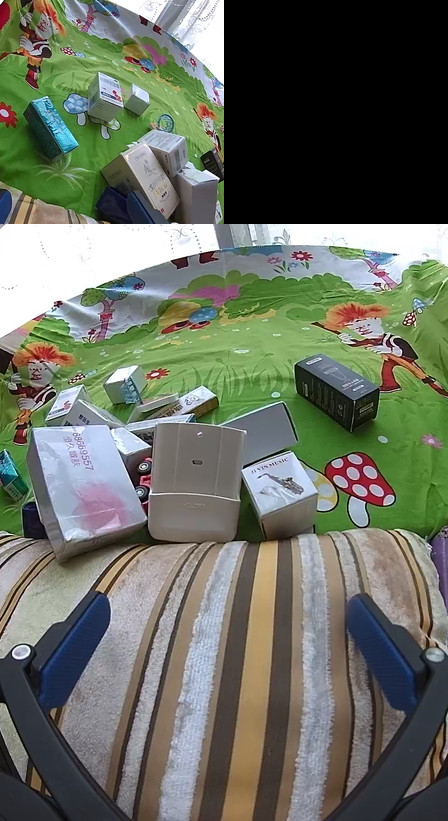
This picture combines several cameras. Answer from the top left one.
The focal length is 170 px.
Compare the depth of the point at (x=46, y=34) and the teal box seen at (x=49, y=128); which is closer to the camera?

Should be the teal box seen at (x=49, y=128).

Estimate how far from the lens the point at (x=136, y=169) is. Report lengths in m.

0.175 m from the camera.

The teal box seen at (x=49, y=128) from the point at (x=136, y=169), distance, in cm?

About 10.4 cm.

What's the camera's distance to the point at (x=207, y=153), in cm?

Roughly 35.7 cm from the viewpoint.

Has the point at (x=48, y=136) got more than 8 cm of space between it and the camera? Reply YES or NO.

YES

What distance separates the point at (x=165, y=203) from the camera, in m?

Maybe 0.167 m.

